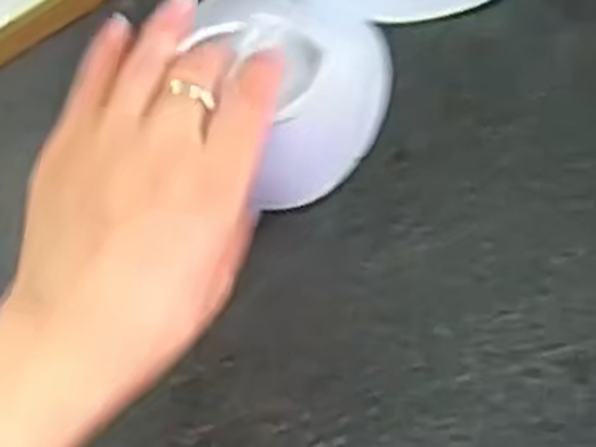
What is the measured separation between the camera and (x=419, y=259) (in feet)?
1.549

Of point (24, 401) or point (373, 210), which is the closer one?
point (24, 401)

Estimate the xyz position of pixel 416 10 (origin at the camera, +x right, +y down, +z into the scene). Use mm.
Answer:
(63, -113, 561)

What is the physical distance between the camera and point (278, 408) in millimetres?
430

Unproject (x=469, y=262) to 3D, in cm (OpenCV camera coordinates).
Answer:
(7.6, 1.7, 47.1)

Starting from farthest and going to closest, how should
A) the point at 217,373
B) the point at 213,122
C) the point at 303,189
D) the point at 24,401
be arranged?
the point at 303,189 > the point at 217,373 > the point at 213,122 > the point at 24,401

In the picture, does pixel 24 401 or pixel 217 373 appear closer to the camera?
pixel 24 401

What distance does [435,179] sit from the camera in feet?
1.637

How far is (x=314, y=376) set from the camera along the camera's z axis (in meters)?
0.437

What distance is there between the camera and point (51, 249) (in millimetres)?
379

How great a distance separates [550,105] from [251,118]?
18.8 centimetres

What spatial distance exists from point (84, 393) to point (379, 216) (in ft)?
0.574

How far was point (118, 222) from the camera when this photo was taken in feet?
1.219

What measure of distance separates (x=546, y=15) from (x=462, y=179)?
0.418 feet

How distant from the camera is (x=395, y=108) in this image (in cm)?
52.4

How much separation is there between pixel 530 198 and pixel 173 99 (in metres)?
0.181

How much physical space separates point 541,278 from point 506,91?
116 mm

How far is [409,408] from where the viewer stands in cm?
42.9

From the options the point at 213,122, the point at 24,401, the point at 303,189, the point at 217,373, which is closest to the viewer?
the point at 24,401

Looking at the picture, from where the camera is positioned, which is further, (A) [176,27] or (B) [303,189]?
(B) [303,189]

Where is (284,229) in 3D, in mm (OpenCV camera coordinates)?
(-6, 2, 477)

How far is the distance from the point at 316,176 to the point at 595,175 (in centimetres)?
13.1

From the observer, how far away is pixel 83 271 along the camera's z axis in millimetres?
368
